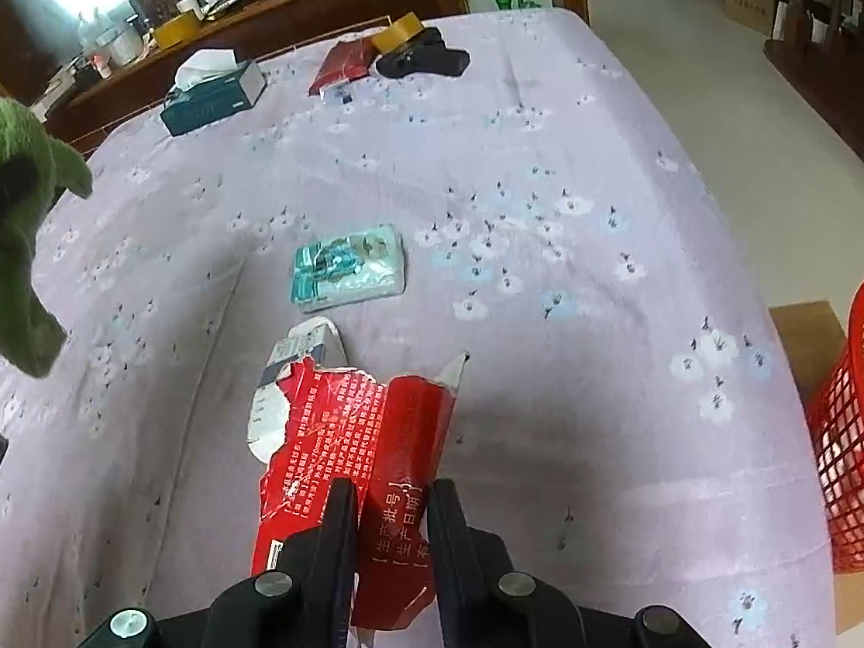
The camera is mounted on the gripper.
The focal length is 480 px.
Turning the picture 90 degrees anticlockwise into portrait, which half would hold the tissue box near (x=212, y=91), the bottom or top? bottom
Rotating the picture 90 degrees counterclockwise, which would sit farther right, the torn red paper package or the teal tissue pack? the torn red paper package
